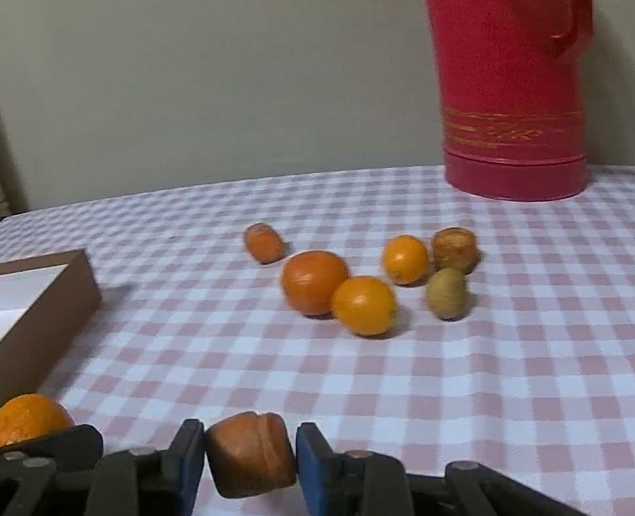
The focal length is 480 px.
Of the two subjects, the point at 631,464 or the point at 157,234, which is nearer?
the point at 631,464

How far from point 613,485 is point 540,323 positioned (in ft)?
0.38

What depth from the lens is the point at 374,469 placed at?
0.290 ft

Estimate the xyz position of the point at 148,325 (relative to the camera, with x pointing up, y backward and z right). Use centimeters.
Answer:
(-4.4, -31.2, -11.4)

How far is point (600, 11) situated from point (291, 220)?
1.422 feet

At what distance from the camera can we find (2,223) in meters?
0.67

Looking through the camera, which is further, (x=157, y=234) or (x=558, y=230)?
(x=157, y=234)

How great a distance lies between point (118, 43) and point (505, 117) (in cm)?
49.9

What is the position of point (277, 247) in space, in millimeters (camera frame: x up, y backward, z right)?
(8, -366, -30)

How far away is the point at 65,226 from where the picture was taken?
0.56 meters

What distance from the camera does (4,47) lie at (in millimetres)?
612

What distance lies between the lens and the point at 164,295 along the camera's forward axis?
0.35 meters

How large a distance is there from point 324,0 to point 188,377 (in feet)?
1.49

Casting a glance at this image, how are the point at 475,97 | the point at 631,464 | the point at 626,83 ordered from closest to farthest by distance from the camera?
1. the point at 631,464
2. the point at 475,97
3. the point at 626,83

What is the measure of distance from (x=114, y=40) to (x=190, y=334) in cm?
49.5

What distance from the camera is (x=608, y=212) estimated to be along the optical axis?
37.1cm

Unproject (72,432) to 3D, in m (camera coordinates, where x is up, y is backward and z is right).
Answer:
(-0.063, -0.153, -0.089)

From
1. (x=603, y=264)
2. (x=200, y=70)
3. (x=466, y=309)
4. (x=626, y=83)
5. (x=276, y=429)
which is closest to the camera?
(x=276, y=429)

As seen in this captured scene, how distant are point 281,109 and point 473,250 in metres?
0.35

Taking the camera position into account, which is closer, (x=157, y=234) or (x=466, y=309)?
(x=466, y=309)

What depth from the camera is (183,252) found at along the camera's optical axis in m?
0.42

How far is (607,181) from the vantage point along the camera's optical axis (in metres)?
0.44

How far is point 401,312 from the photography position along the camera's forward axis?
0.28 metres
